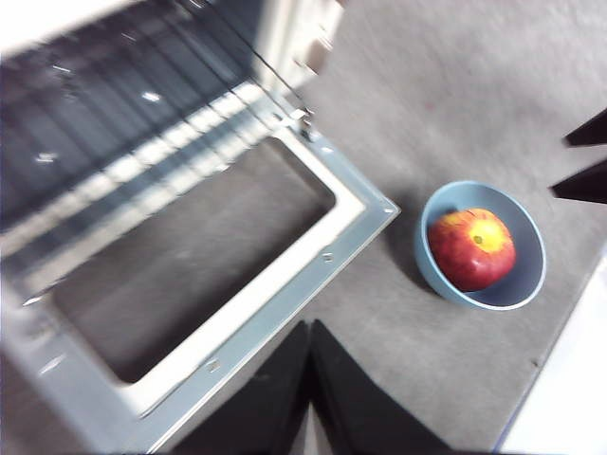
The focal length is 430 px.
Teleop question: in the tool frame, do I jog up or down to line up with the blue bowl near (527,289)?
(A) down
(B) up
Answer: A
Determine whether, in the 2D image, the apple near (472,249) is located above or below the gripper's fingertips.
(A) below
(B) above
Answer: B
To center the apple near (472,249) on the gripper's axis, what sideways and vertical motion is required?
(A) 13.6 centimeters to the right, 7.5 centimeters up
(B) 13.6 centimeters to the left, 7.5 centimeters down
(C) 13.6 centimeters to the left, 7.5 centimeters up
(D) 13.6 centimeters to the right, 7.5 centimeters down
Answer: D
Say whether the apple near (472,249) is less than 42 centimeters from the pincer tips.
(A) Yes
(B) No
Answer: A
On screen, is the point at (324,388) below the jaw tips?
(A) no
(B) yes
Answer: B
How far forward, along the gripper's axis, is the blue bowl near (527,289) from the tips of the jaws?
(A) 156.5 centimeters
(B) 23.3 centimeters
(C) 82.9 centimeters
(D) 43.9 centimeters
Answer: B
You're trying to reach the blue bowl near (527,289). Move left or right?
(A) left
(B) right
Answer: B
